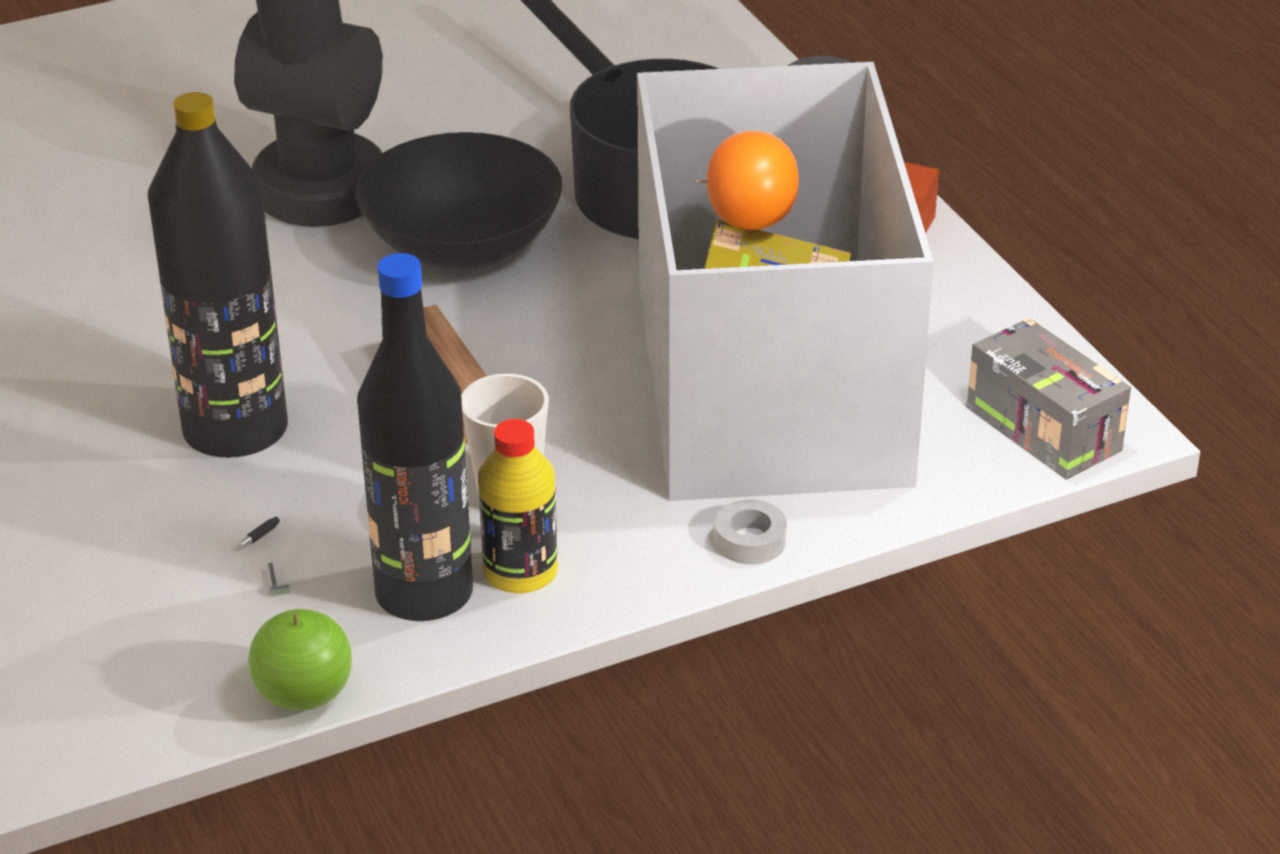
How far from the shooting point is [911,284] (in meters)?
1.965

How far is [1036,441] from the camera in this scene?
6.914 feet

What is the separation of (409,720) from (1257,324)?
6.227 ft

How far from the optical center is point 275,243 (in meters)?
2.373

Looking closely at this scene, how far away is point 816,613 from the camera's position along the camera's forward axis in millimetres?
3032

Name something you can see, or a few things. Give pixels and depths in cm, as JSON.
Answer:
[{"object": "bottle", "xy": [517, 511], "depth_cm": 194.0}]

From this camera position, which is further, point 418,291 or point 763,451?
point 763,451

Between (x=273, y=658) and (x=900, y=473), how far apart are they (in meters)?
0.539

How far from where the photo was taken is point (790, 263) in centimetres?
214.8

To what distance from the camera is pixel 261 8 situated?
2286mm

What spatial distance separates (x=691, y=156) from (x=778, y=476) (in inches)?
12.61

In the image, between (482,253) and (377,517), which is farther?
(482,253)

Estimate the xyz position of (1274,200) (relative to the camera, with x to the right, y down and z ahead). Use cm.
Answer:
(91.2, -32.5, 372.2)

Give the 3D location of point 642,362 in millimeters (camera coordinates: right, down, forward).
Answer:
(2, -55, 2225)

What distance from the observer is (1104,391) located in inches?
81.76

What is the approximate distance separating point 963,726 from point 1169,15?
1.682m

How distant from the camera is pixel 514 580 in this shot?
1.983 meters

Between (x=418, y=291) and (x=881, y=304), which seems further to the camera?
(x=881, y=304)
